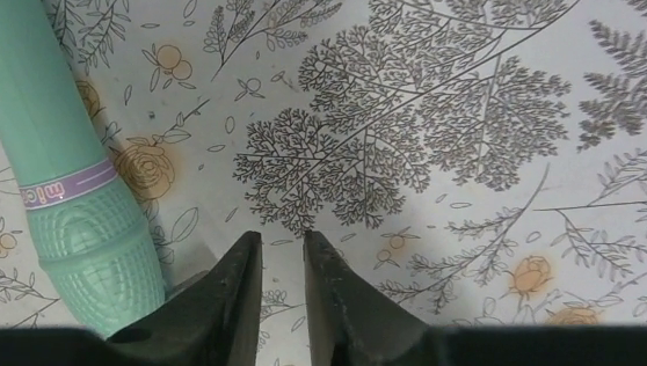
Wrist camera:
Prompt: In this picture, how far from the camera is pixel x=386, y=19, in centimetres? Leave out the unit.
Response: 20

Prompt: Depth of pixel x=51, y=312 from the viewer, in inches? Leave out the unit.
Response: 9

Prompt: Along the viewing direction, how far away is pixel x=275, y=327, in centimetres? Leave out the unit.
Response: 25

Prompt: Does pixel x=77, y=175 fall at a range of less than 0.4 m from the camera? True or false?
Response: true

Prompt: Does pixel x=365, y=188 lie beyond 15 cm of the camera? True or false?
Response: true

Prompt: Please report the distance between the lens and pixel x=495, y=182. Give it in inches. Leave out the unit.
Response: 9

